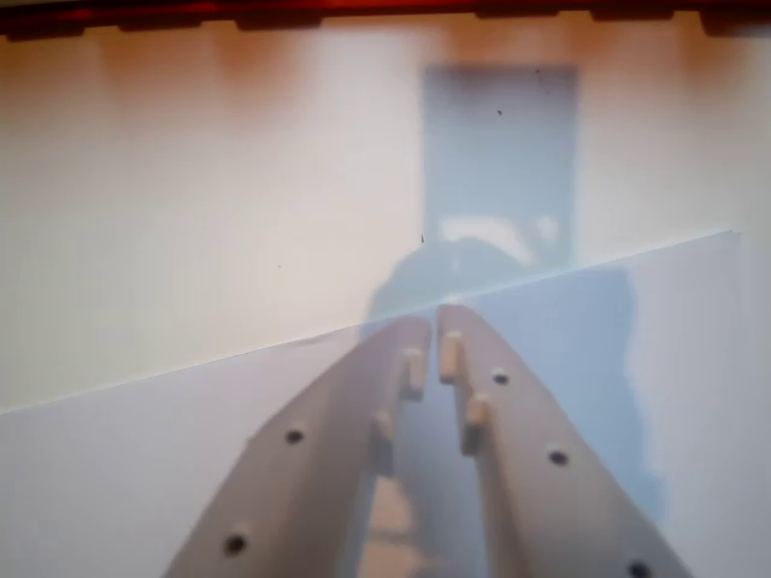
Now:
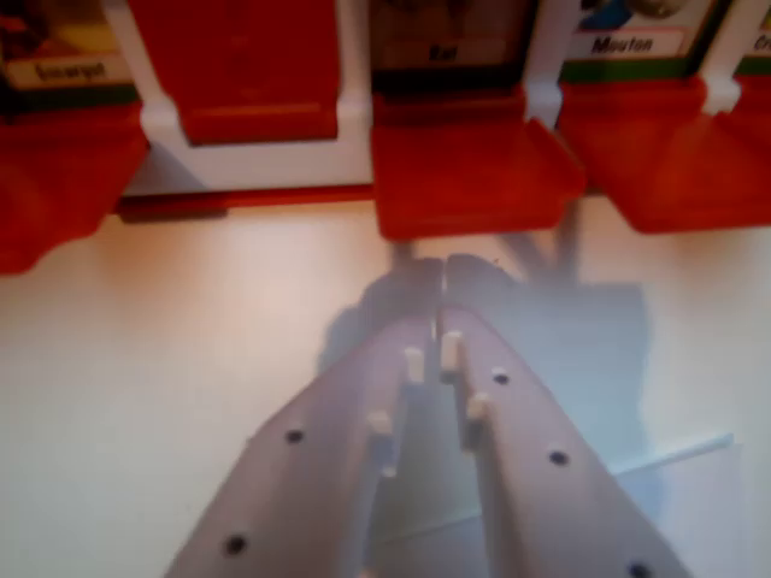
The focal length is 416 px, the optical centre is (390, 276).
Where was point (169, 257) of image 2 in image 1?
[270, 61]
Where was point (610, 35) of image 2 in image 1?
out of view
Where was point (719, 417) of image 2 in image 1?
[715, 214]
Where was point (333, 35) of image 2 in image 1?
out of view
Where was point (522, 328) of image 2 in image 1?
[553, 131]
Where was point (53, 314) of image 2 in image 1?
[176, 107]
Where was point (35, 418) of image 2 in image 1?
[156, 193]
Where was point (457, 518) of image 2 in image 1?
[492, 291]
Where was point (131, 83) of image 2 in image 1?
out of view
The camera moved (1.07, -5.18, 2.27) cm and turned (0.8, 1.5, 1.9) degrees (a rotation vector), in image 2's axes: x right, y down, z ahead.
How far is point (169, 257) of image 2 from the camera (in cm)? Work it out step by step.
Same point in image 1: (270, 61)
Lens distortion: small
With the camera's turn undone = (270, 61) rotated by (-0.8, -1.5, -1.9) degrees = (252, 71)
Parallax in y = 71 − 257 = -186 px
Pixels from centre = 71 − 276 = -205 px
Depth = (focal length × move down − pixels from centre × move ahead) ÷ parallax = (416 × (-5.18) − (-205) × 2.27) ÷ (-186) = (-2154.88 − (-465.35)) ÷ (-186) = -1689.53 ÷ (-186) = 9.1 cm
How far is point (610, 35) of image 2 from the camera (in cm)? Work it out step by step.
Same point in image 1: out of view, so can't triangulate
Estimated depth ≈ 6.9 cm
